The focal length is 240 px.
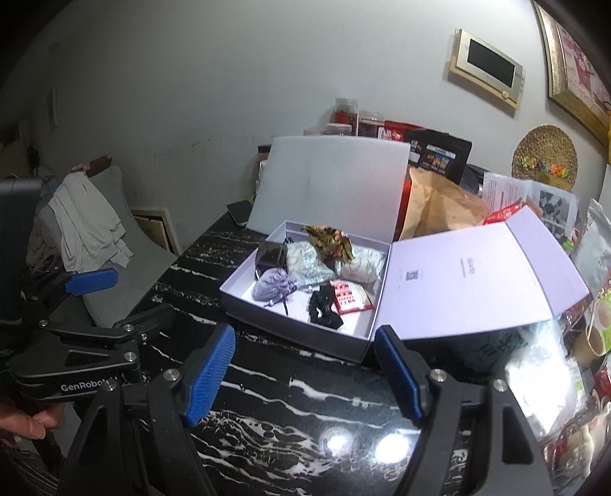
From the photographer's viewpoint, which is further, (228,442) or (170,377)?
(228,442)

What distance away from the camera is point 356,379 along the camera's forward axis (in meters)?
0.279

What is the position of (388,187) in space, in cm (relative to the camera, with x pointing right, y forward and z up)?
(15.2, 39.2, 13.6)

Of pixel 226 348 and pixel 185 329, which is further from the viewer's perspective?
pixel 185 329

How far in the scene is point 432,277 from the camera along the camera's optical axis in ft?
0.946

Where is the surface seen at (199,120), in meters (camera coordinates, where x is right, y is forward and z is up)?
(-0.352, 0.630, 0.480)

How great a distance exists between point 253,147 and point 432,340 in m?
0.691

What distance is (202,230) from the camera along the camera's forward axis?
926 mm

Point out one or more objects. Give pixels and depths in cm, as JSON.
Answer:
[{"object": "black scrunchie", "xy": [325, 305], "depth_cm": 36.3}, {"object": "box", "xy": [298, 328], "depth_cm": 30.0}]

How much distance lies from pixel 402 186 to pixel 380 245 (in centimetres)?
11.8

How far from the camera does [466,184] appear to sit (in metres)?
0.362

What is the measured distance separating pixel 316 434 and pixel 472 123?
0.754 meters

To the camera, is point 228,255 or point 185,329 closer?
point 185,329

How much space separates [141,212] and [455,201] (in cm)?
125.2

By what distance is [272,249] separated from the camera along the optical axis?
0.404m

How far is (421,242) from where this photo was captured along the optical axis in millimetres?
373

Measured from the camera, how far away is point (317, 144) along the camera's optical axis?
1.483 ft

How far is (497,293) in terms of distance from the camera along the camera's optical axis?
205 mm
